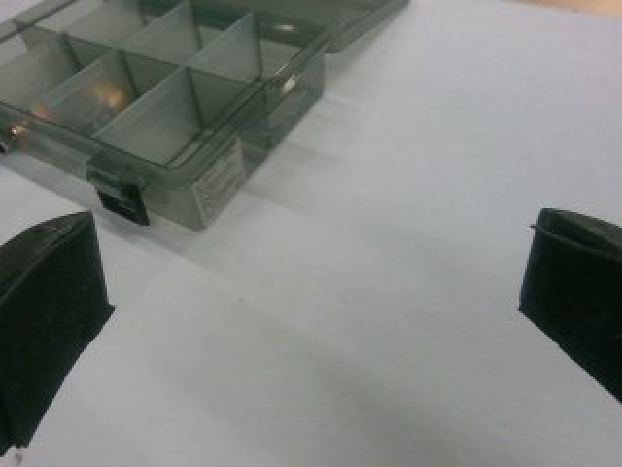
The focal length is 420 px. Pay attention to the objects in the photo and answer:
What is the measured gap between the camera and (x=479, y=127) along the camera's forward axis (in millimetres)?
235

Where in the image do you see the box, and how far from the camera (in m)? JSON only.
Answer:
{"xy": [152, 96], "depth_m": 0.196}

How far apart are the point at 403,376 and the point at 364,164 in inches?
4.36

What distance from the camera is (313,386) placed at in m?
0.149

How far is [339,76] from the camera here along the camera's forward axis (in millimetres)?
273

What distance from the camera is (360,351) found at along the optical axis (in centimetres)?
15.7

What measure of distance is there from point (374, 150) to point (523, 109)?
0.090m

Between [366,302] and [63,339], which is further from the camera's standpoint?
[366,302]

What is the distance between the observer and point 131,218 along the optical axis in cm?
19.4

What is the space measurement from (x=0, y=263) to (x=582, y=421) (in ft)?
0.539

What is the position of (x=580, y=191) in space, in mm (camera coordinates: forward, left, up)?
(203, -124, 19)

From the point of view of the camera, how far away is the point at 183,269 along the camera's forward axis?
0.182 meters

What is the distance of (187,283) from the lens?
178 mm

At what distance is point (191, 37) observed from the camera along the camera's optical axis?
27.0 centimetres

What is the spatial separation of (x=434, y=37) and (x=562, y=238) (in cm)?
25.9

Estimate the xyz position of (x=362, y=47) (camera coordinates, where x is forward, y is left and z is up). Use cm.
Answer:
(29.4, -3.5, 12.8)

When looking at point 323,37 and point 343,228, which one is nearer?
point 343,228

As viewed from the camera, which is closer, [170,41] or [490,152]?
[490,152]
